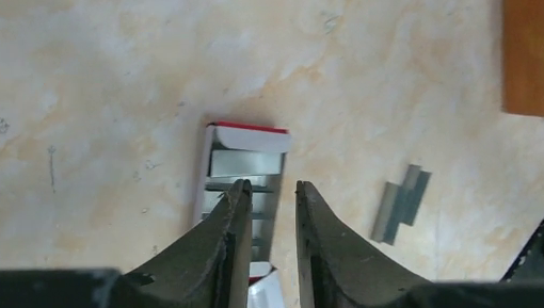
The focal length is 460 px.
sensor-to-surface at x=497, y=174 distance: 35 cm
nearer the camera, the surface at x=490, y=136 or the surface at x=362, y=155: the surface at x=362, y=155
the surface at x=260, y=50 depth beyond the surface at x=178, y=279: 14 cm
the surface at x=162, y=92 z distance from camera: 19 cm
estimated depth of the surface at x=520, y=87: 32 cm
